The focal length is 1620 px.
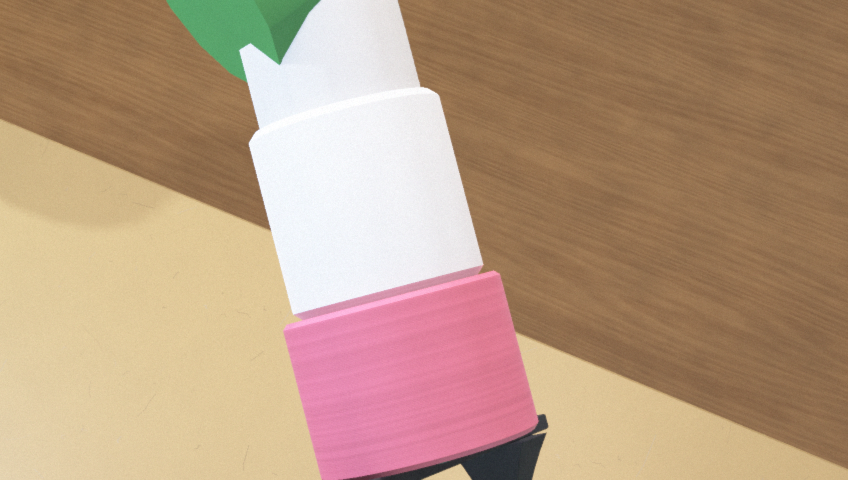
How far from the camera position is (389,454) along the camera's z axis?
561mm

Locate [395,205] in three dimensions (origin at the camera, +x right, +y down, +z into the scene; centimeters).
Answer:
(-1.0, -1.2, 56.8)

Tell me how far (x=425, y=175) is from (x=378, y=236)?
0.094 ft

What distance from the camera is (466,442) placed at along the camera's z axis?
0.561 metres

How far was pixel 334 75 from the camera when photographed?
57.4 cm

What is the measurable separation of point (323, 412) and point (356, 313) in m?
0.040

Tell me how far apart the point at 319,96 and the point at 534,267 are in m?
1.165

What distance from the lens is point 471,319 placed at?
0.570 m

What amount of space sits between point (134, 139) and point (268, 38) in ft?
4.082

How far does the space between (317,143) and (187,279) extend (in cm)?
47.0

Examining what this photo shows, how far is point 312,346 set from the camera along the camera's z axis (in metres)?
0.573

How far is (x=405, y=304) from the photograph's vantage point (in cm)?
56.1

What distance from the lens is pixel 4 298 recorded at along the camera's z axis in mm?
1012

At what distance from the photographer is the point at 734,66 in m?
1.856

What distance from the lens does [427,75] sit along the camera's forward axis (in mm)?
1837

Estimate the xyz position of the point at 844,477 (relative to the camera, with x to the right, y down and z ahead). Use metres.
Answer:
(0.252, 0.143, 0.973)

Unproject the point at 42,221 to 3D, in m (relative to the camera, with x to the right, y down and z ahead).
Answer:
(-0.244, -0.012, 1.038)

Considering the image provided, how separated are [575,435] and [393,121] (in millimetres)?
450
